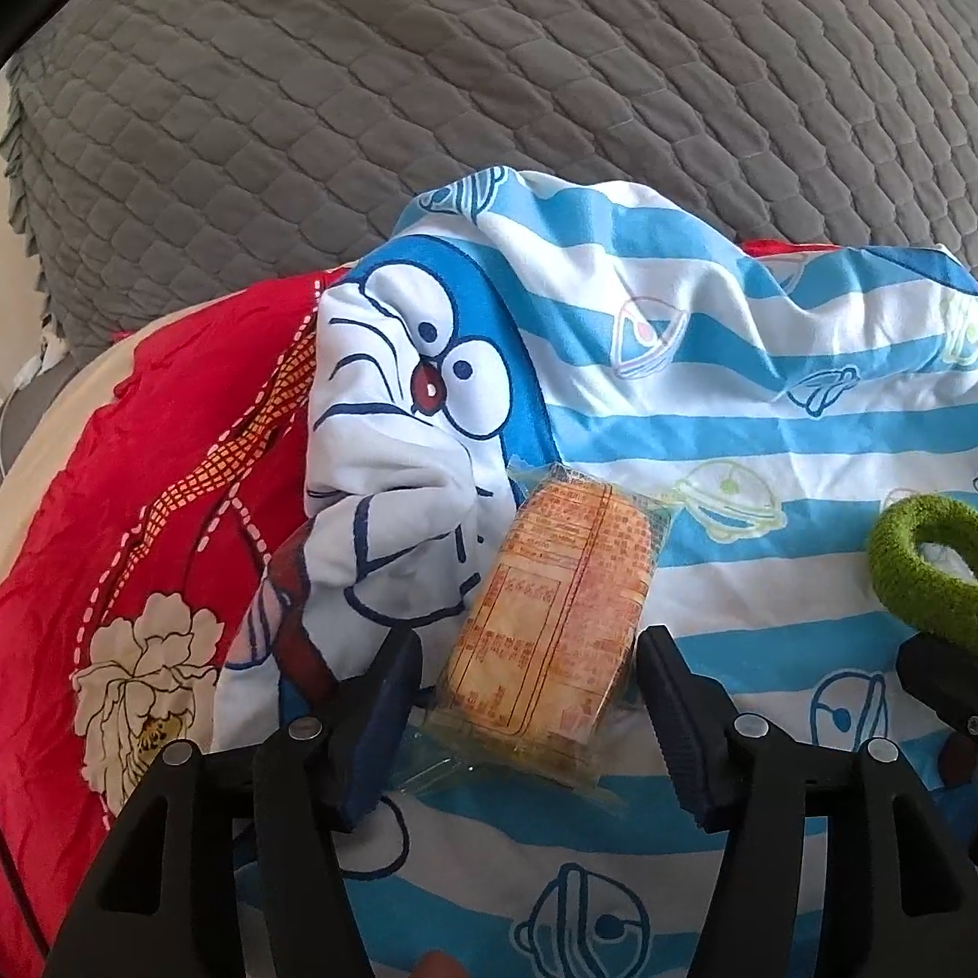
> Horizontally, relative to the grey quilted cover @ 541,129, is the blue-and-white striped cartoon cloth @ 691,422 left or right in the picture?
Right.
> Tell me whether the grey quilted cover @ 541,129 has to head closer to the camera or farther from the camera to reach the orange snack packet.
Closer.
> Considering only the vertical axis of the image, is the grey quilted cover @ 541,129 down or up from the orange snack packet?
Up.
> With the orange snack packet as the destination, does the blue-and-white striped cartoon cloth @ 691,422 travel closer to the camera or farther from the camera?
Closer.
